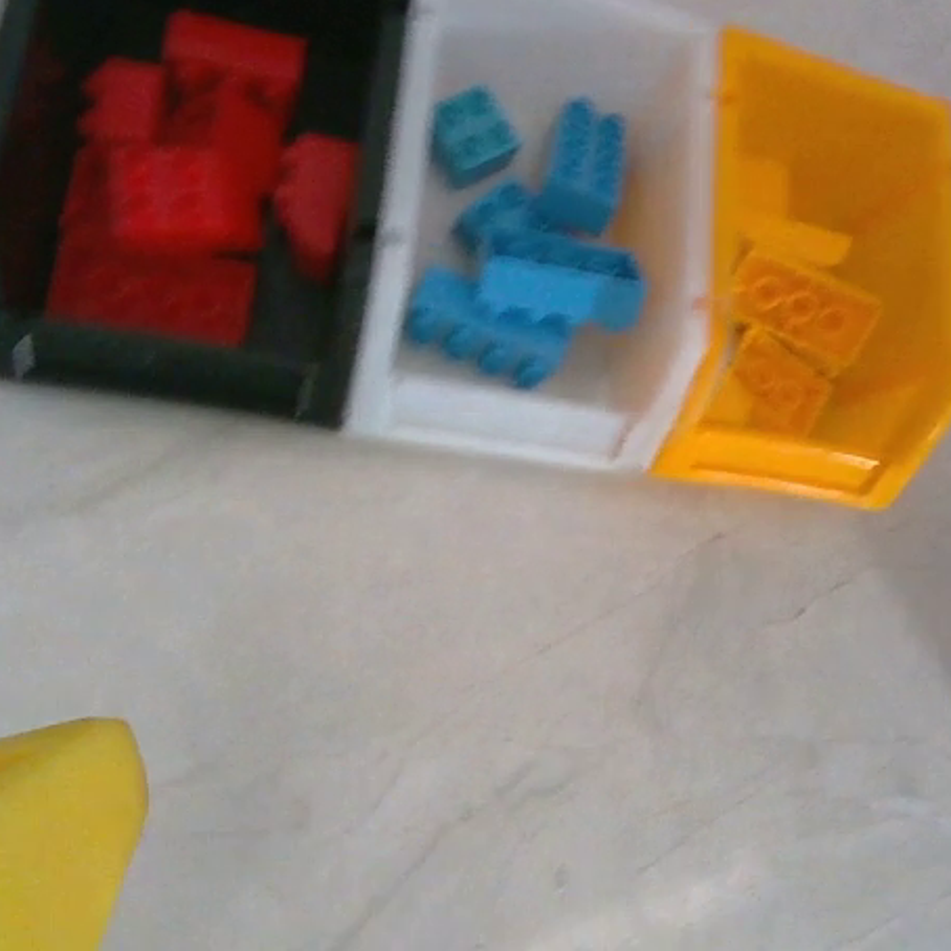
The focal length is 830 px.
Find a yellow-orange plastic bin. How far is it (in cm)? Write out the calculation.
Location: (780, 459)
Edge pixels: (800, 492), (865, 76)
Apparent span = √((865 - 800)² + (492 - 76)²) = 421 px
Actual span ≈ 18.1 cm
Depth = focal length · actual span / apparent span = 830 · 18.1 / 421 = 35.7 cm
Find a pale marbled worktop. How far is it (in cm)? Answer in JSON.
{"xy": [518, 637], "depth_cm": 33.9}
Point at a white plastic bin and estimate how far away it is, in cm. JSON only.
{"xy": [497, 424], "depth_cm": 31.1}
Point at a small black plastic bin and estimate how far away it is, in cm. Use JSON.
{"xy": [183, 365], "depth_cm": 27.7}
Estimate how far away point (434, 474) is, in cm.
34.1
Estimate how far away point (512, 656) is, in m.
0.337
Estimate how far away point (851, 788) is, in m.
0.373
